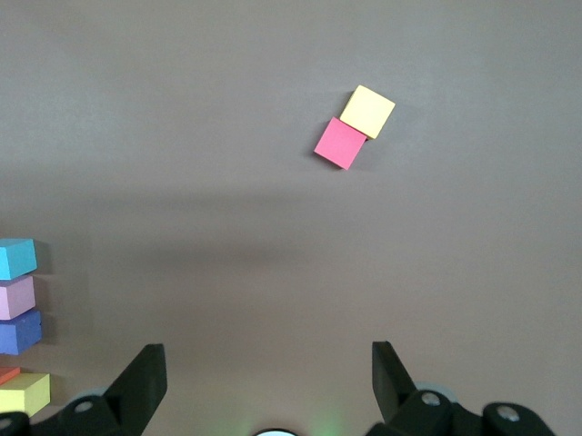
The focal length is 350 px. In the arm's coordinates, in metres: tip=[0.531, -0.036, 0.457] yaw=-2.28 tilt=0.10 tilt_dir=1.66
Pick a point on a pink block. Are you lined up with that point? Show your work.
Pink block: pixel (340, 143)
Going straight down, the gripper lands at: (303, 203)
Offset right in the image ~ 0.059 m
Offset up in the image ~ 0.102 m
Image right, in the arm's axes = (cos(yaw), sin(yaw)) = (cos(-2.28), sin(-2.28)) = (-0.651, -0.759)
Image up, in the arm's axes = (-sin(yaw), cos(yaw)) = (0.759, -0.651)
Move = offset right * image right + offset up * image up = 0.059 * (-0.651, -0.759) + 0.102 * (0.759, -0.651) = (0.039, -0.111) m
Target = tip + move = (0.531, -0.036) + (0.039, -0.111) = (0.570, -0.147) m
Length of the move = sqrt(0.039**2 + (-0.111)**2) = 0.118 m
Lined up (within 0.02 m)? 0.118 >= 0.02, so no
